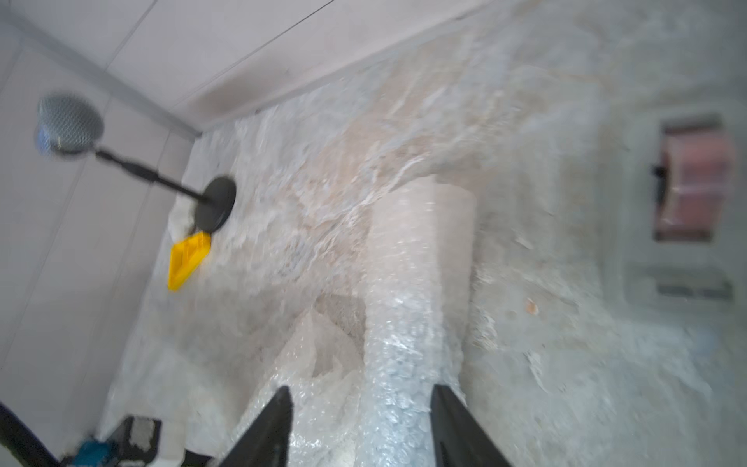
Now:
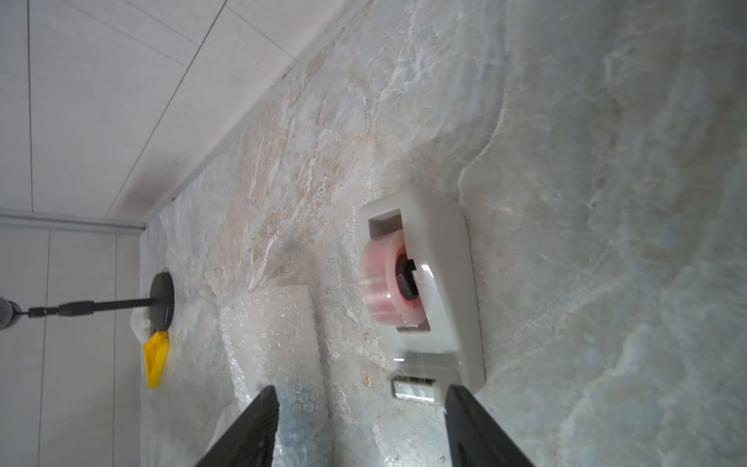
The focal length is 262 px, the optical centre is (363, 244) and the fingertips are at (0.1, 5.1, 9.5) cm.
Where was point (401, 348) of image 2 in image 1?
[638, 263]
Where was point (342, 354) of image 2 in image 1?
[499, 279]
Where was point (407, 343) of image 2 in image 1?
[653, 257]
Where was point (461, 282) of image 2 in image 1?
out of view
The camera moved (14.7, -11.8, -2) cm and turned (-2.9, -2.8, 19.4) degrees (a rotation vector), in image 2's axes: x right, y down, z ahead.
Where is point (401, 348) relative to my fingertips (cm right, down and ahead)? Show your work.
In image 1: (638, 263)
Lens distortion: small
Corrected for the turn = (638, 263) rotated by (2.9, 2.8, -19.4) degrees = (656, 150)
Disparity in x = 656 - 401 = 255 px
Pixels from centre = 656 - 363 = 293 px
Depth = (focal length · move right - pixels from centre · move ahead) / disparity = (262 · 14.7 - 293 · (-2)) / 255 = (3851.4 - (-586)) / 255 = 4437.4 / 255 = 17.4 cm
Right of the camera ≈ 2.6 cm
Down from the camera ≈ 6.4 cm
Offset = (right, down, depth) - fingertips = (2.6, 6.4, 17.4) - (0.1, 5.1, 9.5) = (2.5, 1.3, 7.9) cm
Between the fingers? no
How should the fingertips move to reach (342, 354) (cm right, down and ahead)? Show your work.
In image 1: (499, 279)
Lens distortion: small
Corrected for the turn = (499, 279) rotated by (2.9, 2.8, -19.4) degrees = (517, 216)
Disparity in x = 517 - 342 = 175 px
Pixels from centre = 517 - 363 = 154 px
Depth = (focal length · move right - pixels from centre · move ahead) / disparity = (262 · 14.7 - 154 · (-2)) / 175 = (3851.4 - (-308)) / 175 = 4159.4 / 175 = 23.8 cm
Right of the camera ≈ -1.8 cm
Down from the camera ≈ 9.3 cm
Offset = (right, down, depth) - fingertips = (-1.8, 9.3, 23.8) - (0.1, 5.1, 9.5) = (-1.9, 4.2, 14.3) cm
Between the fingers? no
